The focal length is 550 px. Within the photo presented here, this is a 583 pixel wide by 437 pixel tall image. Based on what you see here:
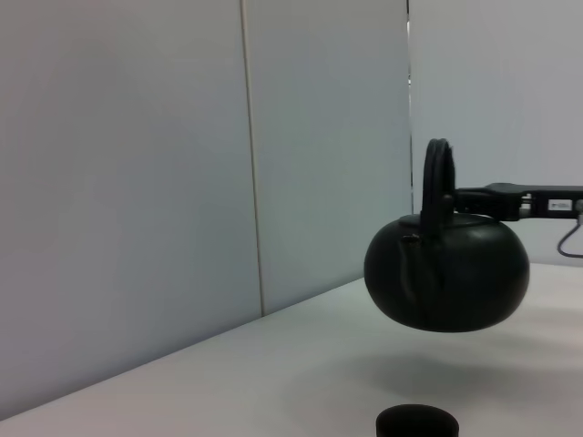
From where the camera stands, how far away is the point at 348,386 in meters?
0.475

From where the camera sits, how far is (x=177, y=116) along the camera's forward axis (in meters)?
0.573

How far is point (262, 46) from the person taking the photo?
66.1cm

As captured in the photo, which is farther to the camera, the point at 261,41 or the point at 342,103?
the point at 342,103

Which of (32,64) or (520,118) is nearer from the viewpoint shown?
(32,64)

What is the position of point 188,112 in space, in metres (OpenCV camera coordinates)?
(-0.102, -0.114, 0.583)

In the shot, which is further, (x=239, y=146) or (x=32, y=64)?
(x=239, y=146)

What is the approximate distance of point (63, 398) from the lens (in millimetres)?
492

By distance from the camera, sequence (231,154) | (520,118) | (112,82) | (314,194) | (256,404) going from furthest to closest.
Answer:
(520,118)
(314,194)
(231,154)
(112,82)
(256,404)

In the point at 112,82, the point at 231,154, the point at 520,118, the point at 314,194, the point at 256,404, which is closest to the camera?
the point at 256,404

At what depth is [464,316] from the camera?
0.384m

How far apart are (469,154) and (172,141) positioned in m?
0.525

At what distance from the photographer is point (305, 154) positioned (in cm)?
73.5

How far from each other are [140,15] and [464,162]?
1.882 feet

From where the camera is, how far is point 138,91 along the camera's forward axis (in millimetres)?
536

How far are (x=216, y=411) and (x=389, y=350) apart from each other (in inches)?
7.49

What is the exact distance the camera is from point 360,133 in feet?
2.723

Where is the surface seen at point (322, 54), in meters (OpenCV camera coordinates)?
(0.051, -0.224, 0.749)

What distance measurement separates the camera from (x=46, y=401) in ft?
1.601

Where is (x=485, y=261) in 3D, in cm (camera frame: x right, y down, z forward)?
(13.7, 2.8, 38.2)

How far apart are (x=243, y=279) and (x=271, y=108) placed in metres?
0.211

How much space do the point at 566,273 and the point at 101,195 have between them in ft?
2.105

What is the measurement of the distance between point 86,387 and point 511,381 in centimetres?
37.4
